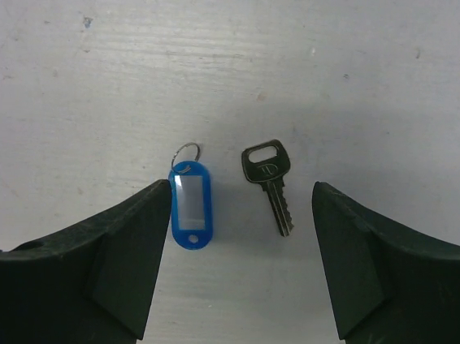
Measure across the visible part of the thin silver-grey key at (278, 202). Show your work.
Physical span ≈ 5.2 cm
Opposite edges: (259, 144), (289, 234)
Span in pixels = √((289 − 259)² + (234 − 144)²) = 95 px
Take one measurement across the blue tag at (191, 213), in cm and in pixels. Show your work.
Physical span ≈ 4.9 cm
Opposite edges: (188, 160), (193, 249)
Span in pixels = √((193 − 188)² + (249 − 160)²) = 89 px
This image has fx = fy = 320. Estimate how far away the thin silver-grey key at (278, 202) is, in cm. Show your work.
Depth = focal length × physical span ÷ span in pixels = 320 × 5.2 ÷ 95 = 17.5 cm
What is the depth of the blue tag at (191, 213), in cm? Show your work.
Depth = focal length × physical span ÷ span in pixels = 320 × 4.9 ÷ 89 = 17.6 cm
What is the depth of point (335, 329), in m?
0.183
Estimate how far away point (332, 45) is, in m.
0.160
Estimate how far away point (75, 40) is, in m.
0.160
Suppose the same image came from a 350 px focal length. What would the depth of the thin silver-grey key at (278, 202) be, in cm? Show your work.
Depth = focal length × physical span ÷ span in pixels = 350 × 5.2 ÷ 95 = 19.2 cm
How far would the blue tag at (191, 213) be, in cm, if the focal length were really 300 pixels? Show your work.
Depth = focal length × physical span ÷ span in pixels = 300 × 4.9 ÷ 89 = 16.5 cm
